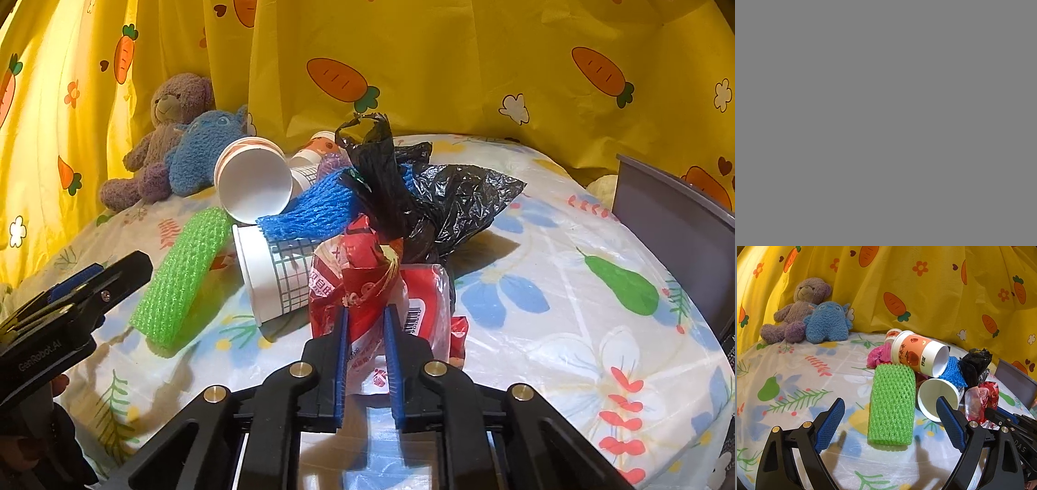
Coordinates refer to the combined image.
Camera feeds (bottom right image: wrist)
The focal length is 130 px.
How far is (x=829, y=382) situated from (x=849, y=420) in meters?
0.102

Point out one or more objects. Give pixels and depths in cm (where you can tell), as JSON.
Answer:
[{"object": "blue plush toy", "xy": [828, 325], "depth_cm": 40.1}, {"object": "white checked cup", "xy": [937, 397]}, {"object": "purple teddy bear", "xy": [797, 310], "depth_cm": 41.4}, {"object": "yellow carrot-print curtain", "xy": [933, 286], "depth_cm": 43.2}, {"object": "green foam net", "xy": [892, 405]}, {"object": "pink bag", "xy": [879, 356]}]

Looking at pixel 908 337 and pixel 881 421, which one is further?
pixel 908 337

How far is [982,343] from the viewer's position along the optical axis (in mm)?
576

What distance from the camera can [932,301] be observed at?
0.469 meters

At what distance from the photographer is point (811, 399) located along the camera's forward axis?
0.179 m

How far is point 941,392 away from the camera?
0.170 m

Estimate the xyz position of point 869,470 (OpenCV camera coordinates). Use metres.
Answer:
(-0.020, 0.112, 0.101)

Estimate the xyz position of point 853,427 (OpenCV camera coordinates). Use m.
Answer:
(-0.046, 0.081, 0.151)

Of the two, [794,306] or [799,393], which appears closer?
[799,393]

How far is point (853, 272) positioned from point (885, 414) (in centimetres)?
56.5

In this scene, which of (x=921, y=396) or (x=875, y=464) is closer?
(x=875, y=464)

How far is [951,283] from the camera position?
38.5 centimetres

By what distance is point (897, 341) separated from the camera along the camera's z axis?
212 mm

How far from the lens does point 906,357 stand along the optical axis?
0.649 feet

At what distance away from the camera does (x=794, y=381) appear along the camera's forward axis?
205mm

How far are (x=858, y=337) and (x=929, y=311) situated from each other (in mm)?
331

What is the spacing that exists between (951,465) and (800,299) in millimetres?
728
